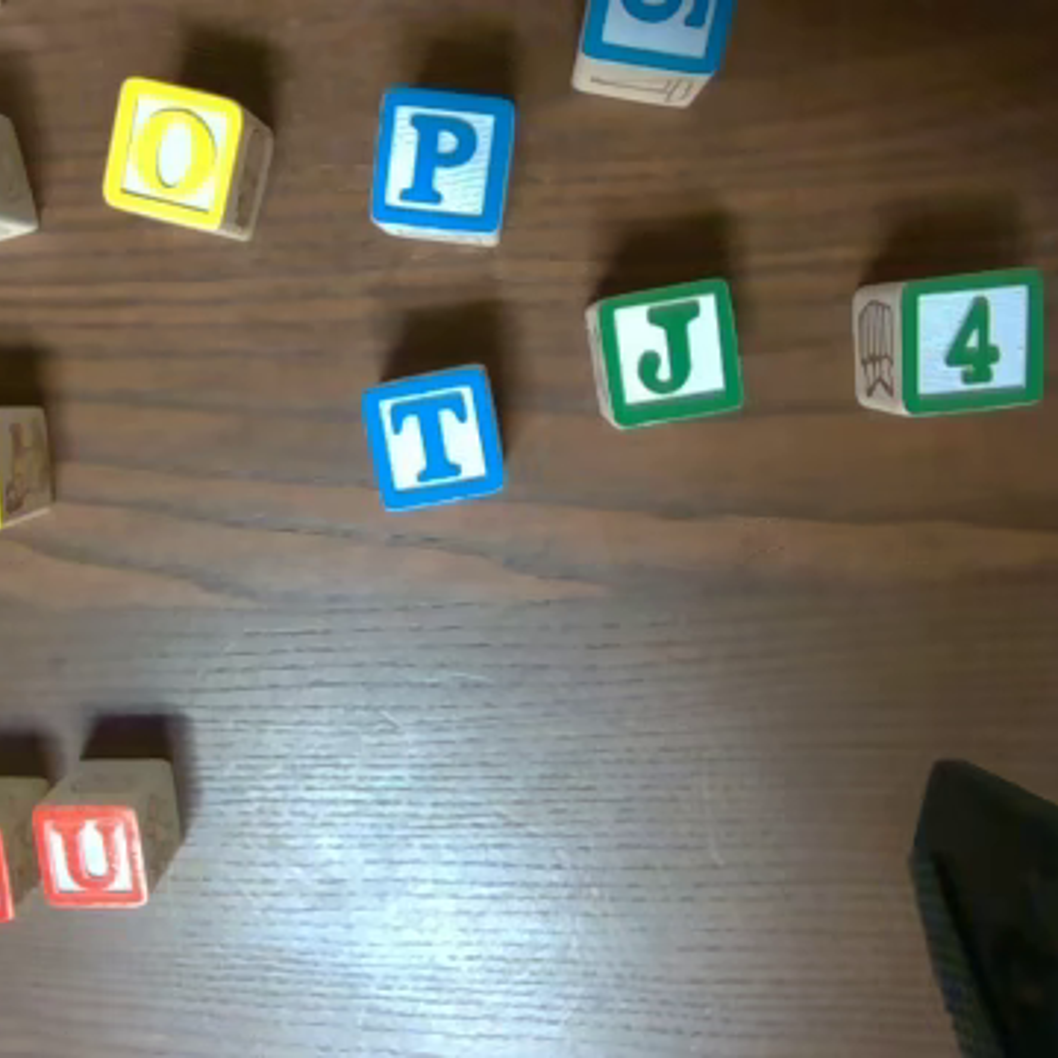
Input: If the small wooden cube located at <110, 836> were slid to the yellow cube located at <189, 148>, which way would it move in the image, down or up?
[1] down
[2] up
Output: 2
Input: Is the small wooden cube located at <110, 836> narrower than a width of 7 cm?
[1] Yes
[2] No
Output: 1
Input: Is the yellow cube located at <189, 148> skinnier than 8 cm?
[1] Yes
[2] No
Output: 1
